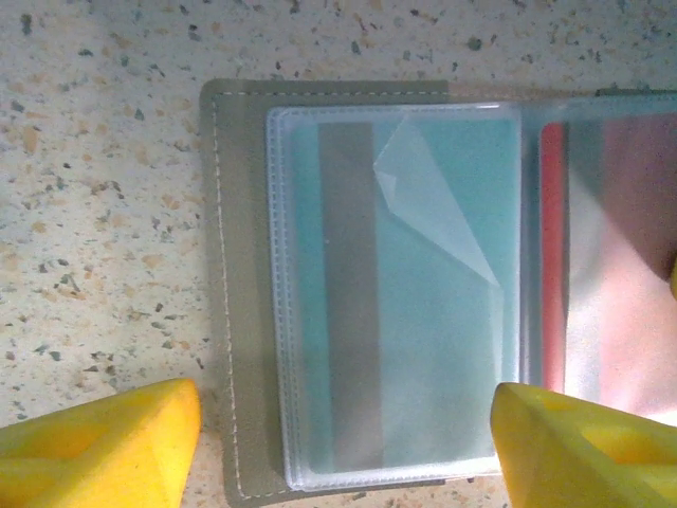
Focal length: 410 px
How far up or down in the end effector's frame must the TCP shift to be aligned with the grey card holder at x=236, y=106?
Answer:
60 millimetres up.
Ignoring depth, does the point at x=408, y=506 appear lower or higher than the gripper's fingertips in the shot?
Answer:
Lower.
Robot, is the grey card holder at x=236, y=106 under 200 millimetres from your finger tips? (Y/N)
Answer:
Y.
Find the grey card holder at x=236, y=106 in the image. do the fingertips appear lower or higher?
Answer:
Lower.
